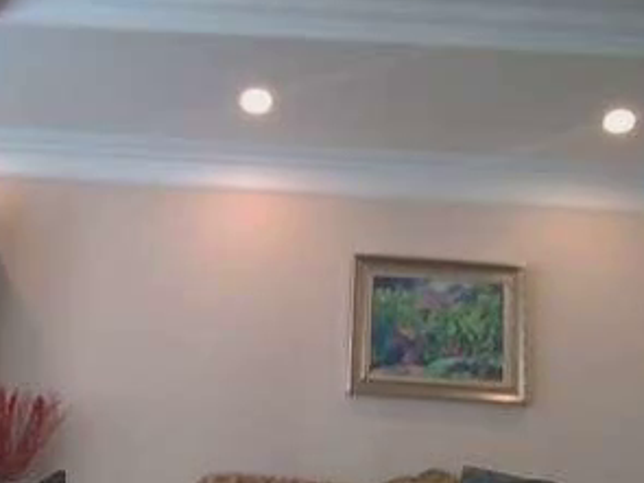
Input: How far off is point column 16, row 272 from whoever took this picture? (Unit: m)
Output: 3.75m.
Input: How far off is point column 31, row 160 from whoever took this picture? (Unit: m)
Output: 3.92m.
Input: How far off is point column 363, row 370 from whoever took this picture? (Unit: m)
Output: 3.74m.
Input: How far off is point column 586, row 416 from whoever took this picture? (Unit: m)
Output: 3.78m.
